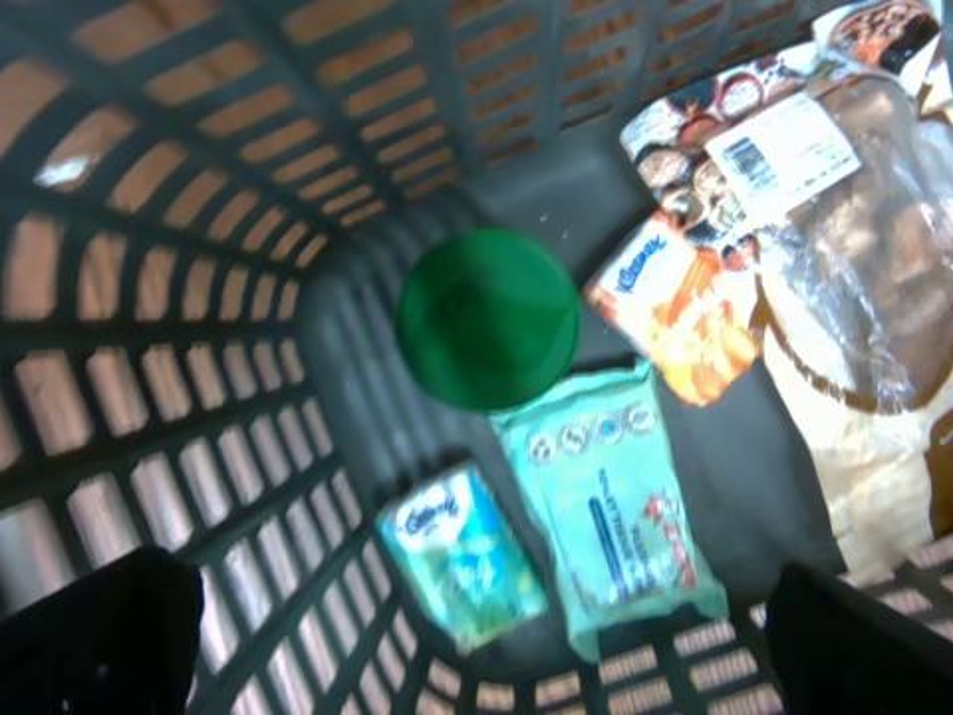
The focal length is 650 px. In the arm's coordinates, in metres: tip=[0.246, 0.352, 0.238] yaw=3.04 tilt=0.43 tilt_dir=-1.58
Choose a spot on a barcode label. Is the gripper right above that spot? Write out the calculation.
Barcode label: pixel (779, 143)
Spot straight below the gripper: (494, 421)
Gap right in the picture: about 0.112 m
Gap up in the picture: about 0.117 m
Picture right, in the arm's axes = (cos(yaw), sin(yaw)) = (cos(3.04), sin(3.04)) = (-0.995, 0.101)
Picture up, in the arm's axes = (-sin(yaw), cos(yaw)) = (-0.101, -0.995)
Move = gap right * picture right + gap up * picture up = 0.112 * (-0.995, 0.101) + 0.117 * (-0.101, -0.995) = (-0.123, -0.105) m
Target = tip + move = (0.246, 0.352) + (-0.123, -0.105) = (0.123, 0.247) m
Length of the move = sqrt((-0.123)^2 + (-0.105)^2) = 0.162 m
Lined up (within 0.02 m)? 0.162 >= 0.02, so no
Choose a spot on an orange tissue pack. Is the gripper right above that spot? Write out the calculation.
Orange tissue pack: pixel (674, 306)
Spot straight below the gripper: (494, 421)
Gap right in the picture: about 0.076 m
Gap up in the picture: about 0.053 m
Picture right, in the arm's axes = (cos(yaw), sin(yaw)) = (cos(3.04), sin(3.04)) = (-0.995, 0.101)
Picture up, in the arm's axes = (-sin(yaw), cos(yaw)) = (-0.101, -0.995)
Move = gap right * picture right + gap up * picture up = 0.076 * (-0.995, 0.101) + 0.053 * (-0.101, -0.995) = (-0.081, -0.045) m
Target = tip + move = (0.246, 0.352) + (-0.081, -0.045) = (0.165, 0.307) m
Length of the move = sqrt((-0.081)^2 + (-0.045)^2) = 0.093 m
Lined up (within 0.02 m)? 0.093 >= 0.02, so no
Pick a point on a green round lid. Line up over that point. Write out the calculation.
Green round lid: pixel (487, 320)
Spot straight below the gripper: (494, 421)
Gap right in the picture: about -0.001 m
Gap up in the picture: about 0.044 m
Picture right, in the arm's axes = (cos(yaw), sin(yaw)) = (cos(3.04), sin(3.04)) = (-0.995, 0.101)
Picture up, in the arm's axes = (-sin(yaw), cos(yaw)) = (-0.101, -0.995)
Move = gap right * picture right + gap up * picture up = -0.001 * (-0.995, 0.101) + 0.044 * (-0.101, -0.995) = (-0.003, -0.044) m
Target = tip + move = (0.246, 0.352) + (-0.003, -0.044) = (0.243, 0.308) m
Length of the move = sqrt((-0.003)^2 + (-0.044)^2) = 0.044 m
Lined up before moving (within 0.02 m)? 0.044 >= 0.02, so no
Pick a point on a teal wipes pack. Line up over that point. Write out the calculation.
Teal wipes pack: pixel (606, 499)
Spot straight below the gripper: (494, 421)
Gap right in the picture: about 0.051 m
Gap up in the picture: about -0.032 m
Picture right, in the arm's axes = (cos(yaw), sin(yaw)) = (cos(3.04), sin(3.04)) = (-0.995, 0.101)
Picture up, in the arm's axes = (-sin(yaw), cos(yaw)) = (-0.101, -0.995)
Move = gap right * picture right + gap up * picture up = 0.051 * (-0.995, 0.101) + (-0.032) * (-0.101, -0.995) = (-0.048, 0.037) m
Target = tip + move = (0.246, 0.352) + (-0.048, 0.037) = (0.198, 0.389) m
Length of the move = sqrt((-0.048)^2 + 0.037^2) = 0.061 m
Lined up before moving (within 0.02 m)? 0.061 >= 0.02, so no
